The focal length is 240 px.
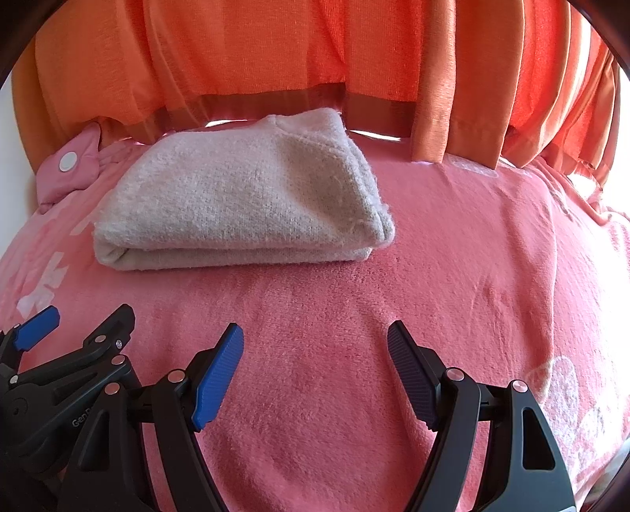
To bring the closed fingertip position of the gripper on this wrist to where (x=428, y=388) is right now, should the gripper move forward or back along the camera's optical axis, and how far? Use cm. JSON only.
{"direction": "back", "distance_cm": 6.1}

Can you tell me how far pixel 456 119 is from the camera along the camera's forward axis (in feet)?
1.020

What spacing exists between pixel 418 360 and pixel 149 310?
183 millimetres

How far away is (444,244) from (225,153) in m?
0.208

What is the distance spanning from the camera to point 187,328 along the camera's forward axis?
14.5 cm

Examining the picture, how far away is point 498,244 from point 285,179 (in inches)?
8.77

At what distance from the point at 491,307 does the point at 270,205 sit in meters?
0.190

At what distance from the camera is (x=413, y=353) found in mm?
87

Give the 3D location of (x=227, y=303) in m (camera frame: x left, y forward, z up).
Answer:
(0.065, 0.160, -0.030)

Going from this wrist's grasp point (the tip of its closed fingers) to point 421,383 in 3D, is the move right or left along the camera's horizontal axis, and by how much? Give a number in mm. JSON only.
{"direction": "right", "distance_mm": 36}

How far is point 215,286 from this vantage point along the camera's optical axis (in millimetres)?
169

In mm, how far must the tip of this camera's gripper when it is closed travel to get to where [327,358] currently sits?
28

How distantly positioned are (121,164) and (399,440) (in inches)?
23.58

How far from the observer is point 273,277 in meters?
0.178

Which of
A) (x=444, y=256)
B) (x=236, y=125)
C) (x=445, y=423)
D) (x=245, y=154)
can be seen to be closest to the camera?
(x=445, y=423)

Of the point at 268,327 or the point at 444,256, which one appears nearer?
the point at 268,327

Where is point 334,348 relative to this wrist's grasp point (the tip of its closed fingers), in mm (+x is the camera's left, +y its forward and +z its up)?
(-8, 19, -19)

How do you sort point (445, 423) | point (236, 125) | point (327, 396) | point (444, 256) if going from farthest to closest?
1. point (236, 125)
2. point (444, 256)
3. point (327, 396)
4. point (445, 423)

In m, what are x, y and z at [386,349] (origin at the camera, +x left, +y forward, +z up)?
(-0.044, 0.148, -0.058)

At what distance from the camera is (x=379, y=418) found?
118mm

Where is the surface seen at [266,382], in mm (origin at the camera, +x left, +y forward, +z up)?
(32, 131, -73)

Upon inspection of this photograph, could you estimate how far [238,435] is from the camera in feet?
0.350

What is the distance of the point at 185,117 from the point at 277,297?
1.447ft

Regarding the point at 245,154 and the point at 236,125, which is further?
the point at 236,125

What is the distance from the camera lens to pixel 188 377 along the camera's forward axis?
0.069 meters

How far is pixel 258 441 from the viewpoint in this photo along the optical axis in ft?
0.349

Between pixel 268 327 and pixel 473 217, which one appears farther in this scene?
pixel 473 217
